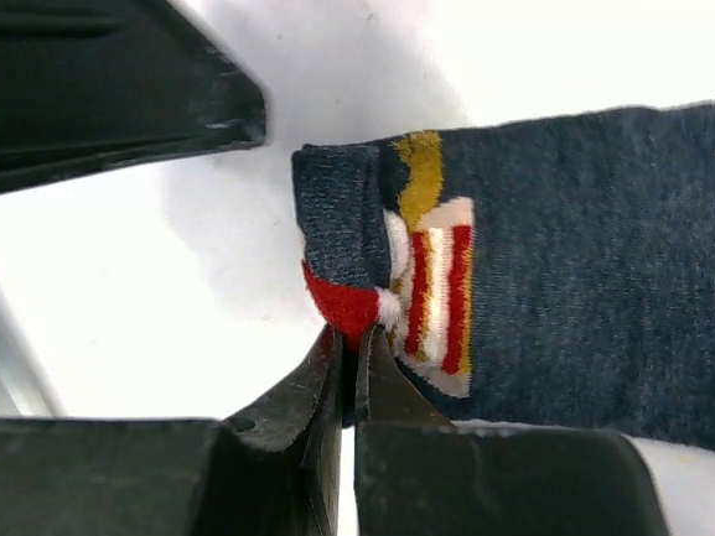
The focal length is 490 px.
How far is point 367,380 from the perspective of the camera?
0.317 feet

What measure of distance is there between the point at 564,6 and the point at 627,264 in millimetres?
68

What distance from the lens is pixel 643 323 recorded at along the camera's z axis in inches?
4.35

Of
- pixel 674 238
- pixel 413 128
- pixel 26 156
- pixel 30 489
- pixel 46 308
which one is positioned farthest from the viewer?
pixel 46 308

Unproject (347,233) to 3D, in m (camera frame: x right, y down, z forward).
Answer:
(-0.003, -0.009, 0.133)

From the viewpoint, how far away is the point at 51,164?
8.6 centimetres

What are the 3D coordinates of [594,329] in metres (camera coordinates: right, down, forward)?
(0.057, 0.015, 0.115)

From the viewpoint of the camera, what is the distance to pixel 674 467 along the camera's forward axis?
4.63 inches

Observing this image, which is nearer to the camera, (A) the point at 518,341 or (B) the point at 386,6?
(A) the point at 518,341

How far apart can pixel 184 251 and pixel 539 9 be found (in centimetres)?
15.4

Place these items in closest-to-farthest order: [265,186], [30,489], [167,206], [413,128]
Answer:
[30,489] < [413,128] < [265,186] < [167,206]

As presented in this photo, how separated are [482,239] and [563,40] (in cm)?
5.5

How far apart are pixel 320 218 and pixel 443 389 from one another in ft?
0.19

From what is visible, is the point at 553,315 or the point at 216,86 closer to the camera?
the point at 216,86

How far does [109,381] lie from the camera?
235 mm

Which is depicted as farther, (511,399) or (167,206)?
(167,206)

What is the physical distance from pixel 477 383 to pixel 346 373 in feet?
0.15

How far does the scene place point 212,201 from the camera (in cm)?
19.2

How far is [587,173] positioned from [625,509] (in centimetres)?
10.3

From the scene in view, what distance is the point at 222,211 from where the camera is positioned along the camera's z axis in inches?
7.46

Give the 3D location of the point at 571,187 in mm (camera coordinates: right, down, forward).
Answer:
(53, -20, 118)

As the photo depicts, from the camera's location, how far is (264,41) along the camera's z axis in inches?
6.83

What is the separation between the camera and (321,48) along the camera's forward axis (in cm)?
16.2
